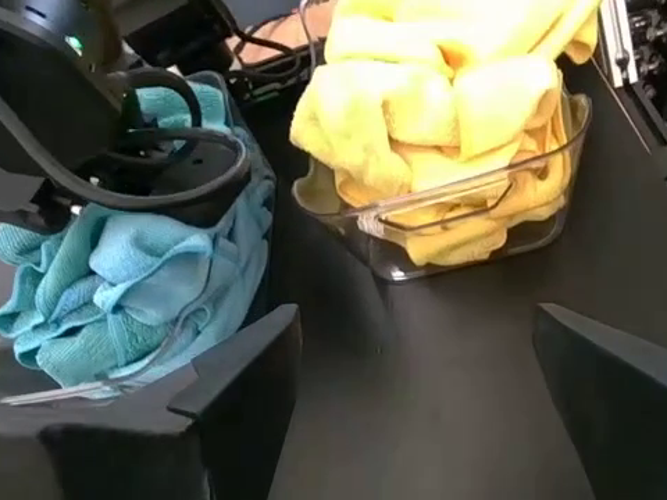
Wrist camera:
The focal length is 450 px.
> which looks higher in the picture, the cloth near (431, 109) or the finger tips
the cloth near (431, 109)
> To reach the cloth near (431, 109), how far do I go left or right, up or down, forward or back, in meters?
right: 0.019 m, then up: 0.046 m, then forward: 0.163 m
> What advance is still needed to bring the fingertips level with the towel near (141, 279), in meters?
about 0.135 m
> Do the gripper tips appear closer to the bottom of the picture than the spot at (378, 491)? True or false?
false
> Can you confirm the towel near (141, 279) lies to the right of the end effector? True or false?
false
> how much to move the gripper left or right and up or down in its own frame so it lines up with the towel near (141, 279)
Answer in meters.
left: 0.144 m, then down: 0.044 m
